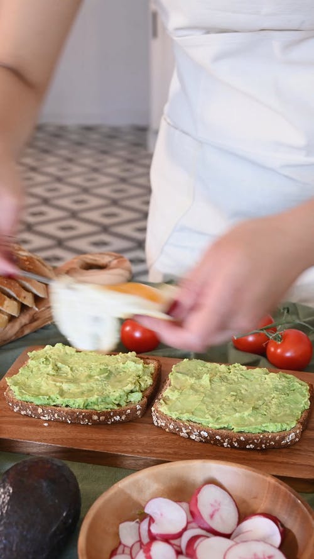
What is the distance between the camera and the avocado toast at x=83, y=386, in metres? 0.905 m
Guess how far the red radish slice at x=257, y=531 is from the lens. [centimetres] 72.6 cm
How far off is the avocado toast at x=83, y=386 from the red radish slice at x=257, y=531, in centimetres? 23.6 cm
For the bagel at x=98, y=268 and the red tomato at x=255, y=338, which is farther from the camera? the bagel
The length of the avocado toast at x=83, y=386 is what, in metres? 0.128 m
